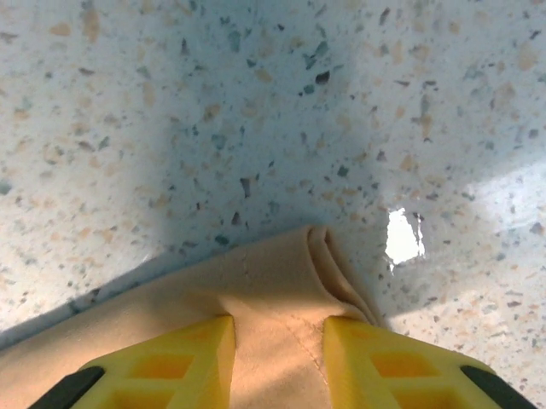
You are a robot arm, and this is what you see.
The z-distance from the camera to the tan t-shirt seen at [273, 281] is 3.1 inches.
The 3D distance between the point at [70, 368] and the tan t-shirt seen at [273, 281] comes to 2.5 inches.
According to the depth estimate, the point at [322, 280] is 3.2 inches from the camera.
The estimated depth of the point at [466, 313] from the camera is 3.7 inches.
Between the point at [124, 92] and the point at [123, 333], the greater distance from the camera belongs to the point at [123, 333].
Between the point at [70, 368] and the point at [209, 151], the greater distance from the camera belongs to the point at [70, 368].
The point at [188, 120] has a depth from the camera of 2.7 inches.
